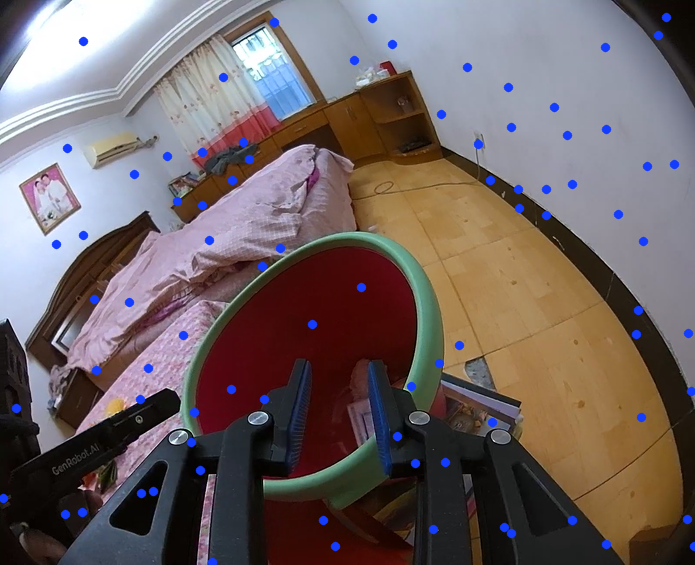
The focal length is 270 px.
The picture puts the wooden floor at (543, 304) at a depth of 2 ft.
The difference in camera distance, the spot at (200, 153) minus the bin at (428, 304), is 9 ft.
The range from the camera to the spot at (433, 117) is 5 ft.
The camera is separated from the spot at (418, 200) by 5 ft.
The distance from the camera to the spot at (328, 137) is 8 ft.
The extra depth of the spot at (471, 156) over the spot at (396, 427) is 4 ft.
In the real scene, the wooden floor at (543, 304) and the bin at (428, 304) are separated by 3 ft, point to point.
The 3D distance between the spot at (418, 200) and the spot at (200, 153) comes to 9 ft.
